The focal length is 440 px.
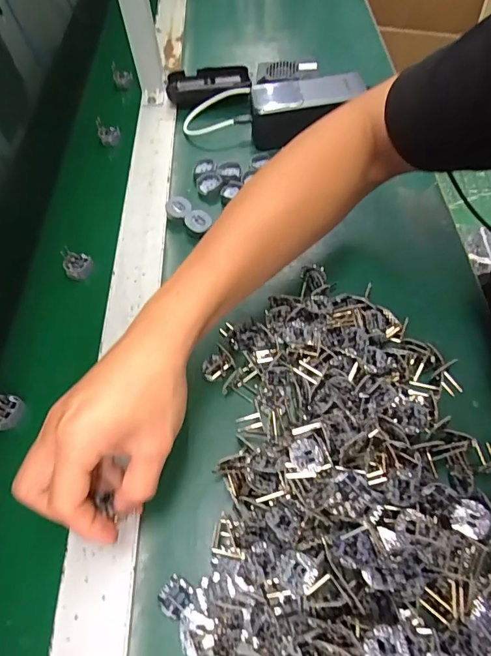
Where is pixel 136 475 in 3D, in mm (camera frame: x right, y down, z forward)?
(-66, 89, 267)

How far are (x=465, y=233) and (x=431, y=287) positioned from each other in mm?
912

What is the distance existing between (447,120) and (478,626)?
323mm

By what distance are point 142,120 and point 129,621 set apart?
536 mm

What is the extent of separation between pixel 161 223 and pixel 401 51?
1.31 meters

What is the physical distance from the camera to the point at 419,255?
17.31 inches

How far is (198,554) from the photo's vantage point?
12.00 inches

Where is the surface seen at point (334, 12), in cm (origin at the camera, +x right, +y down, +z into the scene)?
(17.2, -60.9, 85.5)

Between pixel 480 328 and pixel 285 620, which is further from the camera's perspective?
pixel 480 328

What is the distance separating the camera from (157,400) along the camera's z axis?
26.4cm

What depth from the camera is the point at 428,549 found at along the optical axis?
0.895 ft

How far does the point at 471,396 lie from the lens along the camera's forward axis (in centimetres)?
35.0

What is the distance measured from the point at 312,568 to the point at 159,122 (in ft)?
1.73

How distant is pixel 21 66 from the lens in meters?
1.46

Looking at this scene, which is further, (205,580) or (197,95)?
(197,95)

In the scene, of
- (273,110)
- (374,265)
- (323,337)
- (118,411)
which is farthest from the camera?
(273,110)

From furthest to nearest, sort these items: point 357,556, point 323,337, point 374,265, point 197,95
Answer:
1. point 197,95
2. point 374,265
3. point 323,337
4. point 357,556

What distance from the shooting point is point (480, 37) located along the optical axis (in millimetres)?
265

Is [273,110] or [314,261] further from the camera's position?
[273,110]

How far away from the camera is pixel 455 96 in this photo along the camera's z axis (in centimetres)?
28.7

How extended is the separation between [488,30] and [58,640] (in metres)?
0.46

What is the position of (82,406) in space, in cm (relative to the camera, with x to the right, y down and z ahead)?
(-9.1, 4.4, 24.7)

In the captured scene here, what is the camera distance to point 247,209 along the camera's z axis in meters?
0.31
